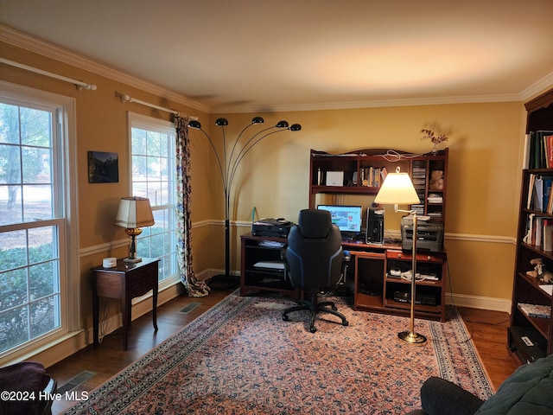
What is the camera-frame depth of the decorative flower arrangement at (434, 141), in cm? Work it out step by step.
Edge pixels: (422, 128), (437, 151)
True size across the view ≈ 30.1 cm
Size in the image = √((437 - 422)² + (151 - 128)²) = 27 px
Focal length ≈ 350 px
Depth = focal length · true size / size in the image = 350 · 30.1 / 27 = 390.2 cm
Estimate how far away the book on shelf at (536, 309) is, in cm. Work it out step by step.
Edge pixels: (517, 307), (551, 311)
True size across the view ≈ 26.0 cm
Size in the image = √((551 - 517)² + (311 - 307)²) = 34 px
Depth = focal length · true size / size in the image = 350 · 26.0 / 34 = 267.6 cm
